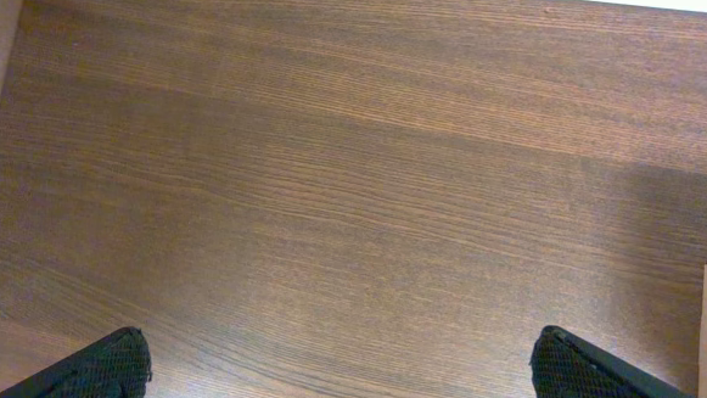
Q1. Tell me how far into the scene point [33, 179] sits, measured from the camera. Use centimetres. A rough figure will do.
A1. 43

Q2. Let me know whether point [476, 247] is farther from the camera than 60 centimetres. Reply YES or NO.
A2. NO.

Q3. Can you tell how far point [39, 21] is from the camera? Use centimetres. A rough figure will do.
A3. 45

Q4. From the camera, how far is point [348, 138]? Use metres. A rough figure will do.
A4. 0.40

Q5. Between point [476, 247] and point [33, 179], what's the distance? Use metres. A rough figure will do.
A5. 0.48

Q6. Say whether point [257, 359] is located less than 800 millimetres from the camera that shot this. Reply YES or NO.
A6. YES.

